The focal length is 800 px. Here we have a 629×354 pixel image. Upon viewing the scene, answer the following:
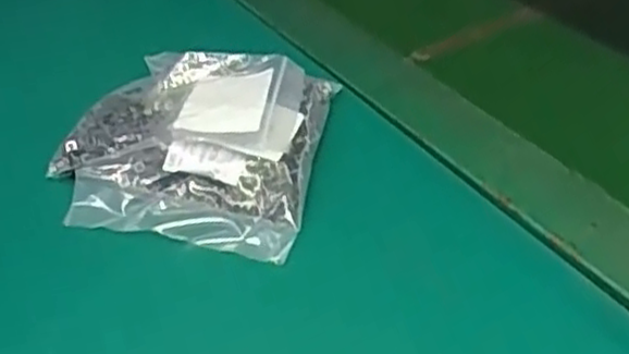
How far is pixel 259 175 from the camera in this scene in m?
0.452

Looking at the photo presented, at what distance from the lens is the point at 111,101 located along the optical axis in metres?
0.497

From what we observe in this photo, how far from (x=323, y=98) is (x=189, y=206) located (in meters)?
0.131

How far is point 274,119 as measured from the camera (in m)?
0.464

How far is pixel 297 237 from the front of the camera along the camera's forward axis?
0.431 metres

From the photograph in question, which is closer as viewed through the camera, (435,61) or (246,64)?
(246,64)

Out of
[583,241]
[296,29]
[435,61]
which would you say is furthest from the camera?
[296,29]

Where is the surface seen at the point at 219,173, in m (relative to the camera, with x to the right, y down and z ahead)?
(-0.054, -0.002, 0.449)

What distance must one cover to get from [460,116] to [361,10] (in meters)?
0.690

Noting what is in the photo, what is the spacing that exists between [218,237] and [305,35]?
0.792 m

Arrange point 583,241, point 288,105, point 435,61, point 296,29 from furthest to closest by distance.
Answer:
point 296,29 > point 435,61 > point 288,105 > point 583,241

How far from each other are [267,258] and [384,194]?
0.077 m

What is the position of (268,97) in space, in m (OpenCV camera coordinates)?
(-0.027, -0.047, 0.473)

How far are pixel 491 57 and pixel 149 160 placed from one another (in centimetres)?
29.0

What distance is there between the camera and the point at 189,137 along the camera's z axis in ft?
1.477

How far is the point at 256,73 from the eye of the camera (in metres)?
0.499

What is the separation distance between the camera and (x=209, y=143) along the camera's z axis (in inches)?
17.79

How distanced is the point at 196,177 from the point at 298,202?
59 mm

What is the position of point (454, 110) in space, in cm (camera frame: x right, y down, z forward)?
(8.9, -4.2, 51.5)

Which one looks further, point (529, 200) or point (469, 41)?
point (469, 41)

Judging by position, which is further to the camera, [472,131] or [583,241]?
[472,131]

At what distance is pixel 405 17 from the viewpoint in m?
1.189

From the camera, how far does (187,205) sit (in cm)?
44.0
